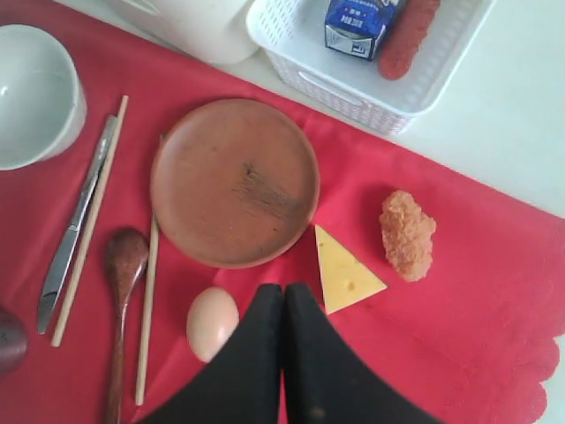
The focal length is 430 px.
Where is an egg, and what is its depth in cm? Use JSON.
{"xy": [213, 322], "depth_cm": 34.3}
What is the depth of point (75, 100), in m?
0.362
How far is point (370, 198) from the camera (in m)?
0.367
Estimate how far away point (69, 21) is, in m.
0.428
